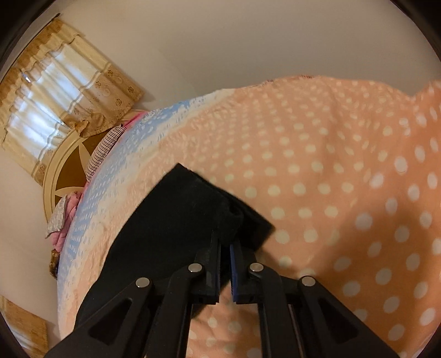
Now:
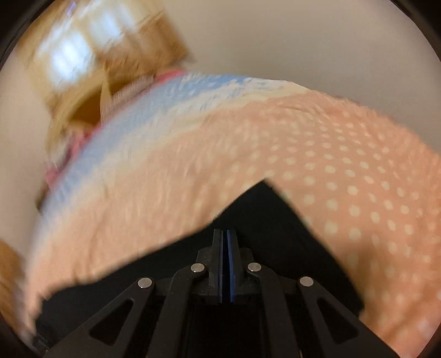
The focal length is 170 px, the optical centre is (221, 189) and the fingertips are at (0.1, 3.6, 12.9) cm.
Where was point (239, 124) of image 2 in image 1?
[179, 140]
